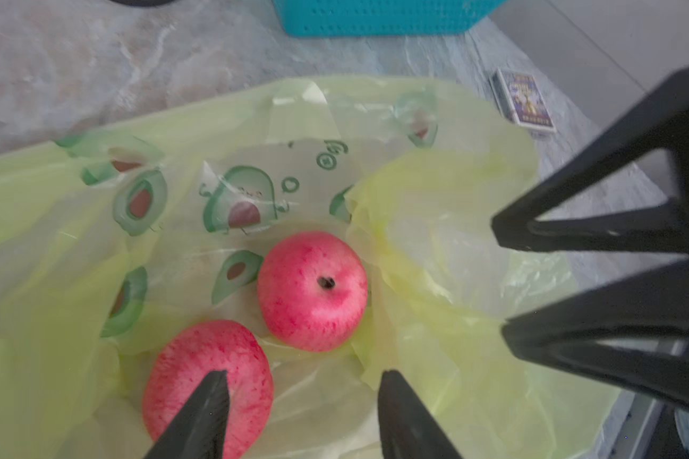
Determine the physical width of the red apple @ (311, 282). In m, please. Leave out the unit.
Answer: 0.070
